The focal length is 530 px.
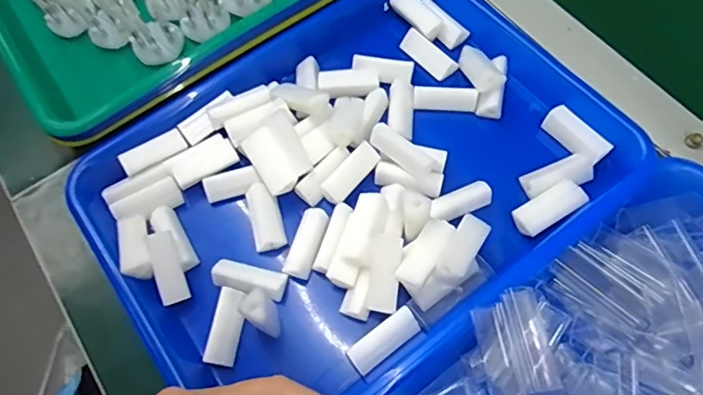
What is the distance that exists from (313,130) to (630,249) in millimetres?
219

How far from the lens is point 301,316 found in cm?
34.2

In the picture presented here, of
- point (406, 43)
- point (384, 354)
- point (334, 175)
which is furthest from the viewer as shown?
point (406, 43)

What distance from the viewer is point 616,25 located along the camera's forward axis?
3.572ft

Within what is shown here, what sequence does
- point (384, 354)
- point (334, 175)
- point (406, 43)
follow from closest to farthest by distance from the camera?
point (384, 354) < point (334, 175) < point (406, 43)

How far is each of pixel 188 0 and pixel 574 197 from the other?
315mm

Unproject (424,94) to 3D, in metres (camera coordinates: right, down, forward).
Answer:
(0.053, -0.076, 0.390)

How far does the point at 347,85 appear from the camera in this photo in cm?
39.1

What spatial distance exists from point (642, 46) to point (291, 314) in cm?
104.6

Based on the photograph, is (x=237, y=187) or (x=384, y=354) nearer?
(x=384, y=354)

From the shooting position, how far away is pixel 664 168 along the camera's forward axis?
34.1 centimetres

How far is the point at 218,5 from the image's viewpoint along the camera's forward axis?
0.407 metres

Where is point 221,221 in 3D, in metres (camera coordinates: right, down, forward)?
(-0.092, 0.017, 0.373)

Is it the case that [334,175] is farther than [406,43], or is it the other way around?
[406,43]

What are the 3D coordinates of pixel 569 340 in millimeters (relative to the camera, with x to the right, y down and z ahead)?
(130, 85, 320)

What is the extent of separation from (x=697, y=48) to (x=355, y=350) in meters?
1.079

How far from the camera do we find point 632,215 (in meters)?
0.342

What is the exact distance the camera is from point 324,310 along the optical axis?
347 mm

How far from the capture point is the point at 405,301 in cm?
32.2

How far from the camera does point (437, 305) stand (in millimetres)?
335

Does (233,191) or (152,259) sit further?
(233,191)

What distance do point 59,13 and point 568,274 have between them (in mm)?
421

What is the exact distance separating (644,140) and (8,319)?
131.9 centimetres
